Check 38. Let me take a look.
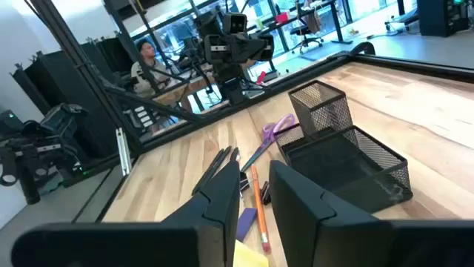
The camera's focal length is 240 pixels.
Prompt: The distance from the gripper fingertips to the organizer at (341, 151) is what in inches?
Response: Straight-line range from the fingertips to the organizer at (341, 151): 10.7 inches.

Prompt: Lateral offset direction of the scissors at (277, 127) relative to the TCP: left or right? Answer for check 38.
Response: With respect to the fingers, the scissors at (277, 127) are located on the right.

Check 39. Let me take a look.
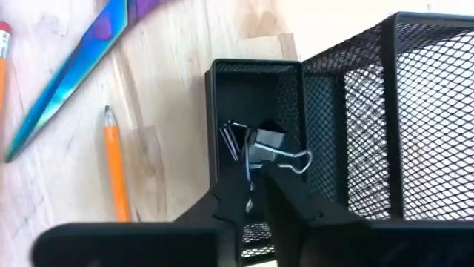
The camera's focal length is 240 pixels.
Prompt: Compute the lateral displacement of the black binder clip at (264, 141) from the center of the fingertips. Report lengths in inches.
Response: The horizontal offset in the image from the tool tip to the black binder clip at (264, 141) is 0.3 inches right.

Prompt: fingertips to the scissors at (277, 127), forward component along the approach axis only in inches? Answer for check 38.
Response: The forward offset of the scissors at (277, 127) from the gripper's fingertips along the gripper's axis is 16.0 inches.

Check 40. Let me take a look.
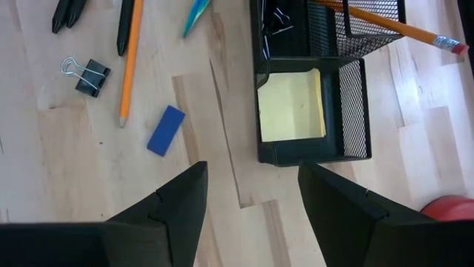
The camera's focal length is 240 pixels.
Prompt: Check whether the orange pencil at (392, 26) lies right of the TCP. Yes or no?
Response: Yes

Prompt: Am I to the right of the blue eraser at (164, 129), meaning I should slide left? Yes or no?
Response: Yes

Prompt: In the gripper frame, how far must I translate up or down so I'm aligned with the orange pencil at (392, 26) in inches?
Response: In the wrist view, the vertical jog that puts the tool tip in line with the orange pencil at (392, 26) is 2.7 inches up.

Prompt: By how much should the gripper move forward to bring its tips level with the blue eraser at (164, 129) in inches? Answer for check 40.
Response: Along the tool axis, the blue eraser at (164, 129) sits beyond the tool tip by 5.3 inches.

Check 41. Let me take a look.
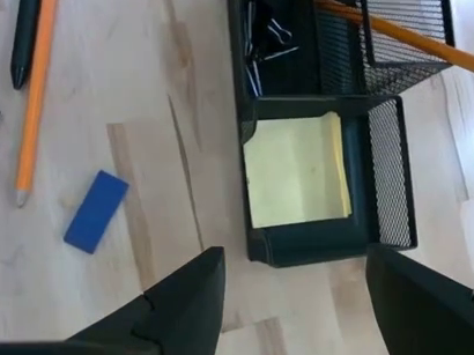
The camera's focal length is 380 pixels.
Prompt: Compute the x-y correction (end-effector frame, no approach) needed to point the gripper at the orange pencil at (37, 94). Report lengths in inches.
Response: The sideways and vertical offset from the gripper's axis to the orange pencil at (37, 94) is 6.1 inches left and 1.5 inches up.

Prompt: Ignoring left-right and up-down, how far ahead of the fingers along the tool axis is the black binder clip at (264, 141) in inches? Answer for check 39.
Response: The remaining forward travel before the fingers are even with the black binder clip at (264, 141) is 1.9 inches.

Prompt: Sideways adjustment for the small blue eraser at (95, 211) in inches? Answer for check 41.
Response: The left-right offset of the small blue eraser at (95, 211) with respect to the end effector is 4.7 inches left.

